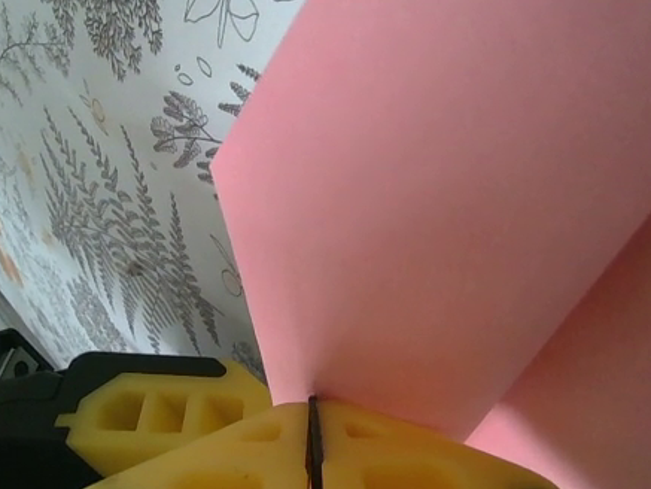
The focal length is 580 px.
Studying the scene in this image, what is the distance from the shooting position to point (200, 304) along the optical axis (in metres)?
0.178

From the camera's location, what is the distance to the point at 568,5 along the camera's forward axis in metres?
0.057

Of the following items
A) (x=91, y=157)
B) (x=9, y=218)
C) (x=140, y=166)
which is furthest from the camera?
(x=9, y=218)

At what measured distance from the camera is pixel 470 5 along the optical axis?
62 mm

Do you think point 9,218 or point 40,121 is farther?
point 9,218

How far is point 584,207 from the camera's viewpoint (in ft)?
0.216

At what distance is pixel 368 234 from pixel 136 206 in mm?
127

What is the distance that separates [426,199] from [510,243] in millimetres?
11

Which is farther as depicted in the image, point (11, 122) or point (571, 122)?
point (11, 122)

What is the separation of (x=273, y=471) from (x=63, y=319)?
0.328 metres

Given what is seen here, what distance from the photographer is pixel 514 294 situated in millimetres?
75

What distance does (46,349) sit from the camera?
46.0 cm

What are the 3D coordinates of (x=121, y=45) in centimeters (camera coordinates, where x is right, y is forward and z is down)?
(-5.4, 14.8, -5.2)

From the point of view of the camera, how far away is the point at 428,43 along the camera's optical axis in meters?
0.066

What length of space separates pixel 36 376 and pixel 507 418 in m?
0.114

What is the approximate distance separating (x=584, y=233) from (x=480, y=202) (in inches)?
0.48

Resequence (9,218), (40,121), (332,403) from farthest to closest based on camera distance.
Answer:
(9,218), (40,121), (332,403)

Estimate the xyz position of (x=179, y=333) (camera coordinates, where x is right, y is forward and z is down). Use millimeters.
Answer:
(-51, 202, 30)

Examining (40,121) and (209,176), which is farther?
(40,121)

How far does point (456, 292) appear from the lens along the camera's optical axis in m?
0.077

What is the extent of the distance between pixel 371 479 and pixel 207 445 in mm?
21

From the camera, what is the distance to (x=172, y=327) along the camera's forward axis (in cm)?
20.6

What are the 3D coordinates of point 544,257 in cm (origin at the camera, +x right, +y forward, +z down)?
(2.6, 7.1, 0.1)
